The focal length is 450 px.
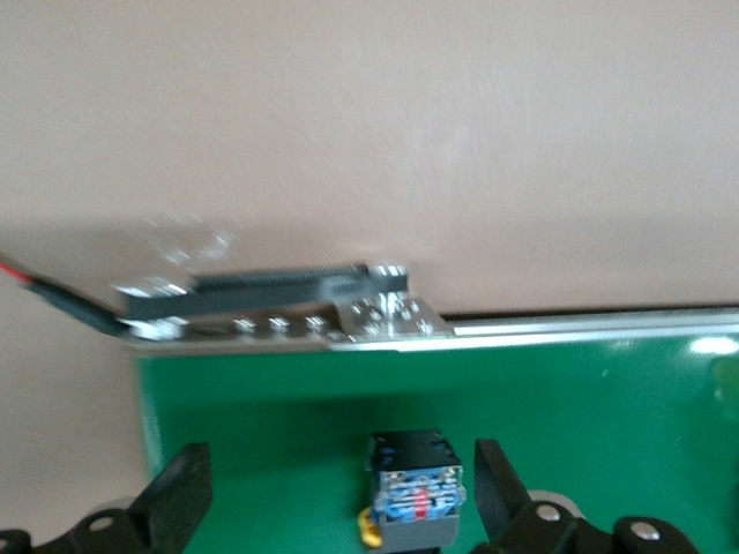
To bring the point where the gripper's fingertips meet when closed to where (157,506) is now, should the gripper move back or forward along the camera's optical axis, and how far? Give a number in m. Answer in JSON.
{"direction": "back", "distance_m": 0.050}

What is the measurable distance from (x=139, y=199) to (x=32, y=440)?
0.480ft

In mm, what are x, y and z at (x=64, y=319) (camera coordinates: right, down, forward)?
(-160, 19, 230)

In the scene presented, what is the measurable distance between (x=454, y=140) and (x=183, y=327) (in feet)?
0.548

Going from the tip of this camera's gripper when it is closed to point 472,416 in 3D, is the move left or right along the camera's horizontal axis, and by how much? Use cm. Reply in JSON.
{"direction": "right", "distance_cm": 5.6}

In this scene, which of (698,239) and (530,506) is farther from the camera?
(698,239)

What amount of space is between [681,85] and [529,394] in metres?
0.206

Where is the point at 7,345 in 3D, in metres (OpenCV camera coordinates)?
(-0.188, 0.033, 0.228)

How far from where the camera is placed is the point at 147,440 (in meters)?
0.186

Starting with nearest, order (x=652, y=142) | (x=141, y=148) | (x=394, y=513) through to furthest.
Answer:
(x=394, y=513)
(x=141, y=148)
(x=652, y=142)

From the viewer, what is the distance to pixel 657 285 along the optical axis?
0.943ft

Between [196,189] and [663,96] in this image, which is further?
[663,96]

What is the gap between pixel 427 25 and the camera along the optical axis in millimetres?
228

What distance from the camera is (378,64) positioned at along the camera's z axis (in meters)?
0.228

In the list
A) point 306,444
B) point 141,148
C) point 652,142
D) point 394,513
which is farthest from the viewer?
point 652,142

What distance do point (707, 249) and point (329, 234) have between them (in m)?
0.245

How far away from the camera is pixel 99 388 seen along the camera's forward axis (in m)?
0.241

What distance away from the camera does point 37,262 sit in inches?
8.73

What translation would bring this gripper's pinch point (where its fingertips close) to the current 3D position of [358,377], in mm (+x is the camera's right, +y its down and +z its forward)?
(4, -21, 26)

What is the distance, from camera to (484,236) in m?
0.259

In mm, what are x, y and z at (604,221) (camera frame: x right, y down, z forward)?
(141, -37, 270)

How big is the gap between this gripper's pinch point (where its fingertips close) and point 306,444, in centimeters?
3.6

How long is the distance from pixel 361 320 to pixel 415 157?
0.314ft

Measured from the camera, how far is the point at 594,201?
26.6 cm

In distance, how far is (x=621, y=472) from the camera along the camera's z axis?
22.5 centimetres

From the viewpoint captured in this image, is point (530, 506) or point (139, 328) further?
point (139, 328)

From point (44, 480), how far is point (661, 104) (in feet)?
1.355
